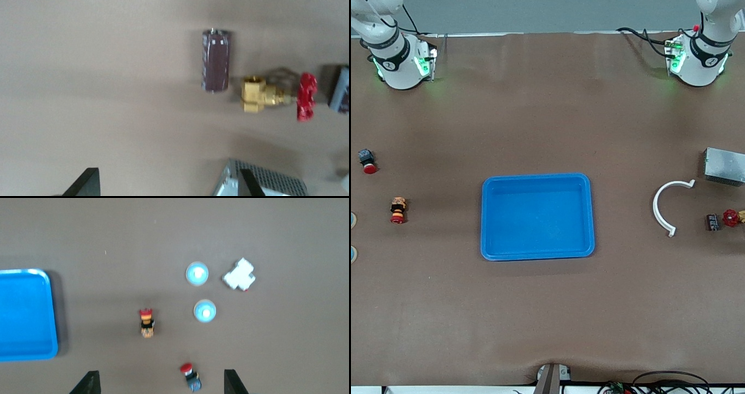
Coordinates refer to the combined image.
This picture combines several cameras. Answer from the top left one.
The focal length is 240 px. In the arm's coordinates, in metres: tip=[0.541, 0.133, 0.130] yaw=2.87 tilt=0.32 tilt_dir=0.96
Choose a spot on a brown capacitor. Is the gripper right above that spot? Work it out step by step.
Brown capacitor: pixel (216, 59)
Going straight down, the gripper lands at: (186, 101)
Error right in the picture ≈ 0.033 m
Error up in the picture ≈ 0.059 m
Picture right, in the arm's axes = (cos(yaw), sin(yaw)) = (cos(2.87), sin(2.87)) = (-0.963, 0.268)
Picture up, in the arm's axes = (-sin(yaw), cos(yaw)) = (-0.268, -0.963)
Move = error right × picture right + error up × picture up = 0.033 × (-0.963, 0.268) + 0.059 × (-0.268, -0.963) = (-0.048, -0.048) m
New position = tip + move = (0.541, 0.133) + (-0.048, -0.048) = (0.493, 0.085) m
Length of the move = √((-0.048)² + (-0.048)²) = 0.068 m
Lined up (within 0.02 m)? 0.068 ≥ 0.02, so no
